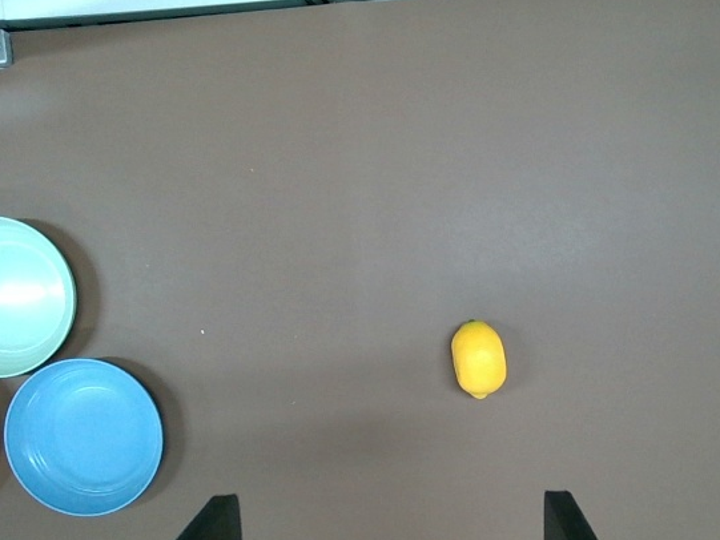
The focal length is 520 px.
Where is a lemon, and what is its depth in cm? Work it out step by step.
Position in the image: (478, 346)
Opposite edges: (473, 320), (485, 396)
Size in the image = √((485 − 473)² + (396 − 320)²) = 77 px
Physical size ≈ 8.9 cm
Depth = focal length × physical size ÷ size in the image = 520 × 8.9 ÷ 77 = 60.1 cm
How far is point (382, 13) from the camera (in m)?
0.620
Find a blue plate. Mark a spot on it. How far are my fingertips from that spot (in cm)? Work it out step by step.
Where the fingertips would meet: at (392, 502), depth ≈ 16.4 cm
Blue plate: at (84, 428), depth ≈ 64.8 cm
Ahead = object depth − fingertip depth = 64.8 − 16.4 = 48.4 cm
Right of the fingertips ≈ -42.4 cm
Down from the fingertips ≈ 8.6 cm
Distance = √(ahead² + right² + down²) = √(48.4² + (-42.4)² + 8.6²) = 64.9 cm
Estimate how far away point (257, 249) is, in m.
0.641
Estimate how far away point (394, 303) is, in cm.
64.0
